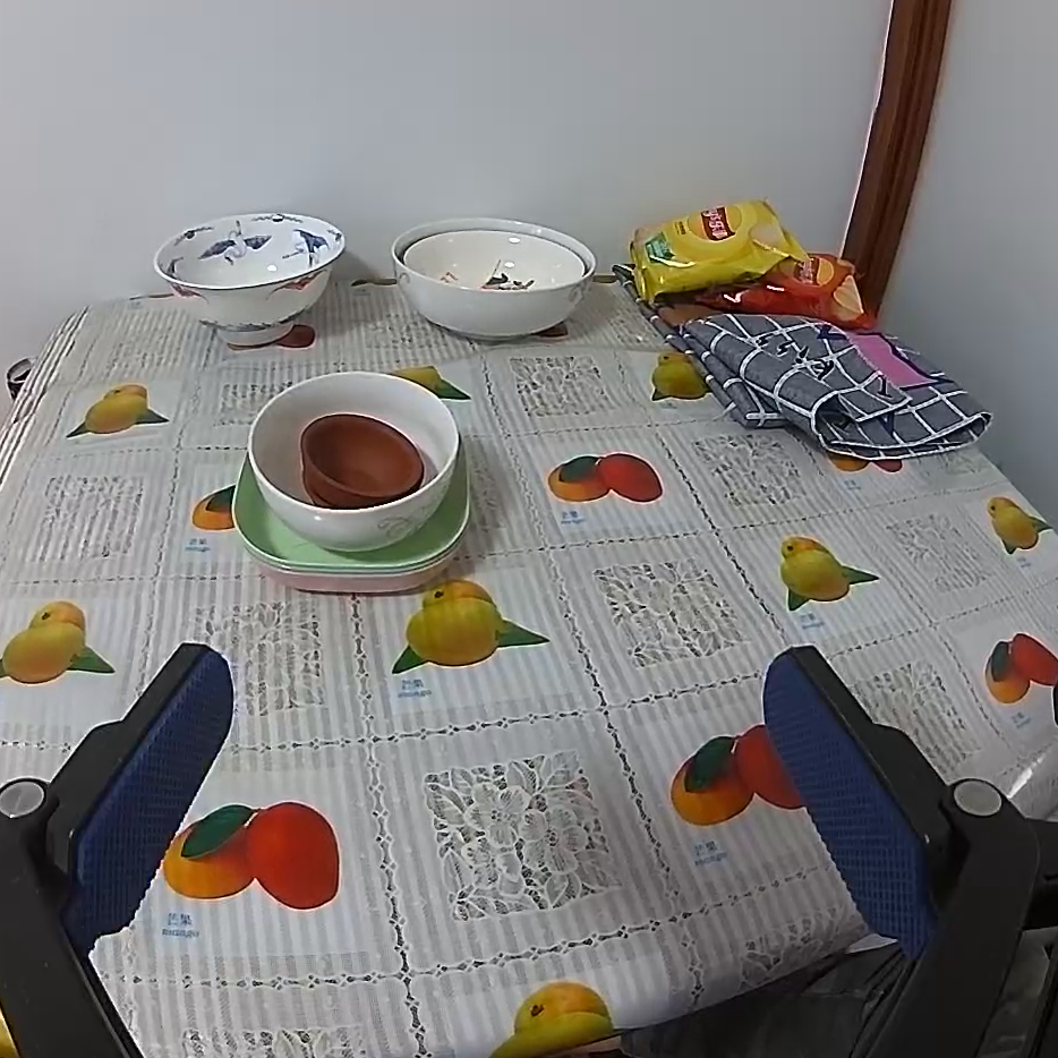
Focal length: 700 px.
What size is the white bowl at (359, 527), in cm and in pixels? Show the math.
Actual span ≈ 12.2 cm
Opposite edges: (250, 461), (454, 461)
Span in the image = 454 − 250 = 204 px
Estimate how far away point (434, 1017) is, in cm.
21.9
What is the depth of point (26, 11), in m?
0.47
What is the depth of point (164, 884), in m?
0.25
